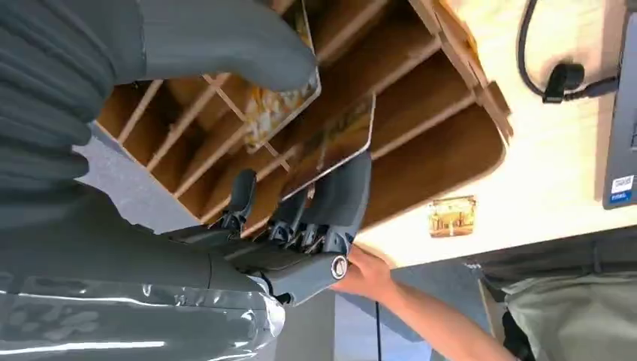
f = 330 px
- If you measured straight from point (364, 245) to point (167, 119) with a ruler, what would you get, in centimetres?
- 33.2 cm.
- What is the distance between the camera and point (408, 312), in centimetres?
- 51.6 cm.
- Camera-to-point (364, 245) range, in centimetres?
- 49.5 cm.
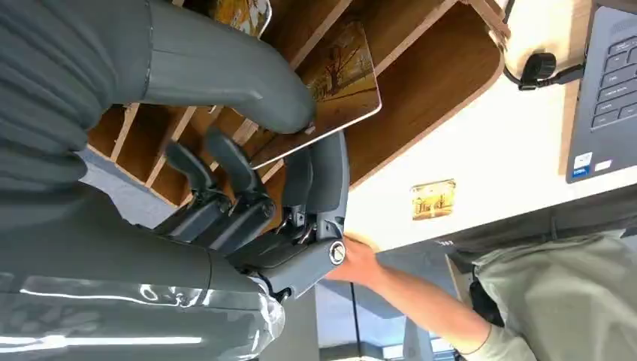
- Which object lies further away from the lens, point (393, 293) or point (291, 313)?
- Point (291, 313).
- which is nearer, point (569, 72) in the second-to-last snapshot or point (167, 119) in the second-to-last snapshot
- Point (569, 72) in the second-to-last snapshot.
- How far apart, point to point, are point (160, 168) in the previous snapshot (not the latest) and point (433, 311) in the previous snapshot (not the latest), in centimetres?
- 46.7 cm.
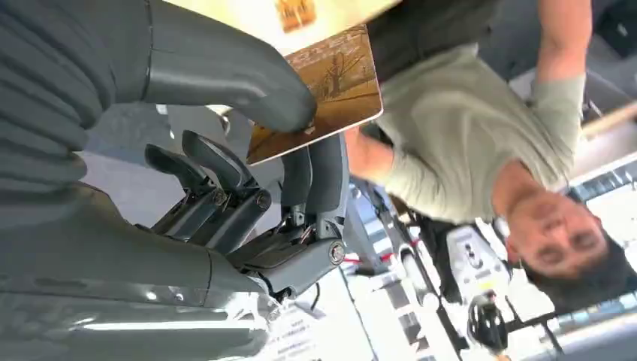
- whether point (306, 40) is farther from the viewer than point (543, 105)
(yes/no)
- No.
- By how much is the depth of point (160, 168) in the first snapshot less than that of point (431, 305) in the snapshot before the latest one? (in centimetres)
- 32.9 cm.
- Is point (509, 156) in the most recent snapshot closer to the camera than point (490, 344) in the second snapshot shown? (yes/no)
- No.
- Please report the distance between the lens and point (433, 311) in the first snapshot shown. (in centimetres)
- 52.3 cm.
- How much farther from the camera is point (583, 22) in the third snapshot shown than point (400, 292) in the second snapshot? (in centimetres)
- 9.7 cm.
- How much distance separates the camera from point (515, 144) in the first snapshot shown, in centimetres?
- 30.5 cm.
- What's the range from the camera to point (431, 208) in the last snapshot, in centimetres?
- 80.4 cm.
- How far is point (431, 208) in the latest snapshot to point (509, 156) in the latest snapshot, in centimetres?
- 21.6 cm.
